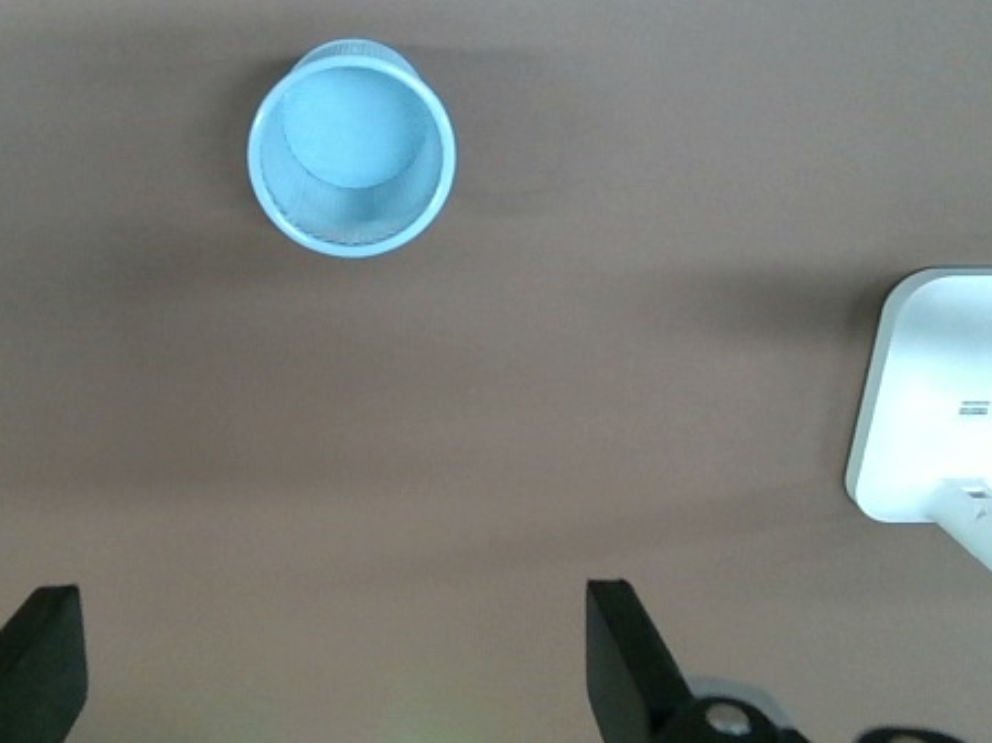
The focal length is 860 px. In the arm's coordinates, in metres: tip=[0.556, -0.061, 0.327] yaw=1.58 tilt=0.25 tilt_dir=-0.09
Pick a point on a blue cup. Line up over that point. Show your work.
Blue cup: at (349, 151)
Spot straight below the gripper: (377, 222)
Gap right in the picture: about -0.017 m
Gap up in the picture: about 0.020 m
Picture right, in the arm's axes = (cos(yaw), sin(yaw)) = (cos(1.58), sin(1.58)) = (-0.009, 1.000)
Picture up, in the arm's axes = (-sin(yaw), cos(yaw)) = (-1.000, -0.009)
Move = gap right * picture right + gap up * picture up = -0.017 * (-0.009, 1.000) + 0.020 * (-1.000, -0.009) = (-0.020, -0.017) m
Goal = tip + move = (0.556, -0.061) + (-0.020, -0.017) = (0.536, -0.078) m
Distance to move = sqrt((-0.020)^2 + (-0.017)^2) = 0.026 m
Lined up before the move (within 0.02 m)? 0.026 >= 0.02, so no
